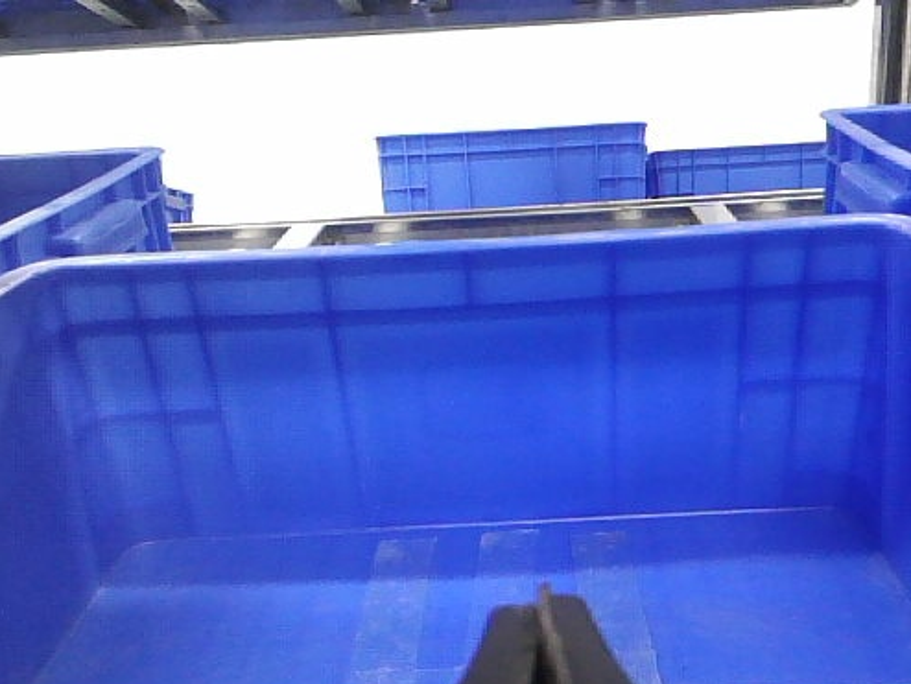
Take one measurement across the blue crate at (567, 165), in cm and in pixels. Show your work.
Actual span ≈ 43.1 cm
Edges: (382, 174), (645, 160)
Span in the image = √((645 - 382)² + (174 - 160)²) = 263 px
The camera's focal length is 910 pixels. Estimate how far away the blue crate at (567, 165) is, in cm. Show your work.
Depth = focal length · actual span / span in the image = 910 · 43.1 / 263 = 149.1 cm
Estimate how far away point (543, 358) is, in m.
0.46
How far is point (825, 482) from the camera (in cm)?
49.0
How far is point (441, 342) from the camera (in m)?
0.45
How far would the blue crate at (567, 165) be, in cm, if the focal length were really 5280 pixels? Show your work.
Depth = focal length · actual span / span in the image = 5280 · 43.1 / 263 = 865.3 cm
